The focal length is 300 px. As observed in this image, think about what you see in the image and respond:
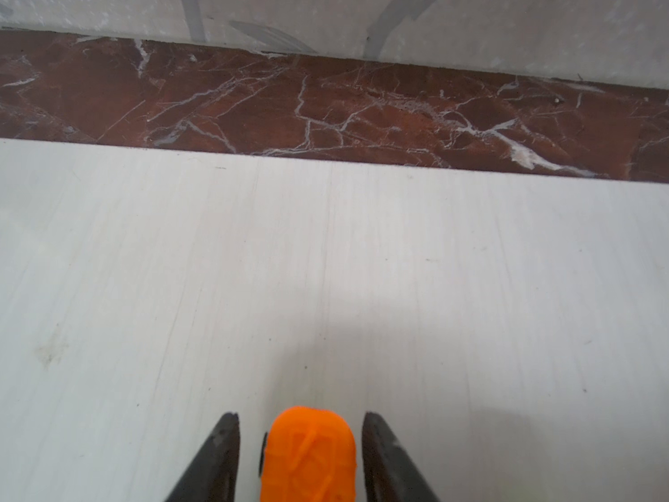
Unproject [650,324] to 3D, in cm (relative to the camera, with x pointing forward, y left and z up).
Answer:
(14.7, -13.2, -2.9)

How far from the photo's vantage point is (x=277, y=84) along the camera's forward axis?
297 mm

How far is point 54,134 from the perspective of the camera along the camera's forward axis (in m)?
0.247

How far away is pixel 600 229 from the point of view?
0.167 m

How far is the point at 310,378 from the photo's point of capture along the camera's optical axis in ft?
0.397

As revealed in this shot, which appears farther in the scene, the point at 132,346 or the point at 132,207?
the point at 132,207

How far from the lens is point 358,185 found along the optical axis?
0.166 meters

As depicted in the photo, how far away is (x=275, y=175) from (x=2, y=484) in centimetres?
16.2

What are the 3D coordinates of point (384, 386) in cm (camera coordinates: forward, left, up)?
(12.3, -1.9, -5.0)

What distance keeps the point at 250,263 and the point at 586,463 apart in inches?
5.74

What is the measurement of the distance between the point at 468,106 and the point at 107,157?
0.297m

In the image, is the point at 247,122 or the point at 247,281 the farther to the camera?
the point at 247,122

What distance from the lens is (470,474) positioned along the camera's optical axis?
0.113 metres

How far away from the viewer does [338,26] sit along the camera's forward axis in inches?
12.99

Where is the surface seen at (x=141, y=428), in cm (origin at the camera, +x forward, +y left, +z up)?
(10.7, 7.4, -6.4)

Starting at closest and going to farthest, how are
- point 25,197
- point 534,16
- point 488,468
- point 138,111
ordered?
point 488,468
point 25,197
point 138,111
point 534,16

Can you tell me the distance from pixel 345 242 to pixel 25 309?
14.9 centimetres

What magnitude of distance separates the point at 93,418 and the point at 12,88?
0.356 metres

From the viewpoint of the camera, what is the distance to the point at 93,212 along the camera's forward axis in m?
0.144

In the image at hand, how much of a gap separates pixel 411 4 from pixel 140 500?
401mm

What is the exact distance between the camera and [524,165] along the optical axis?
0.272 metres

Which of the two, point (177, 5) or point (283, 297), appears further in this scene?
point (177, 5)

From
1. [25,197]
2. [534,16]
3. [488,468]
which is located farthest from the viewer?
[534,16]
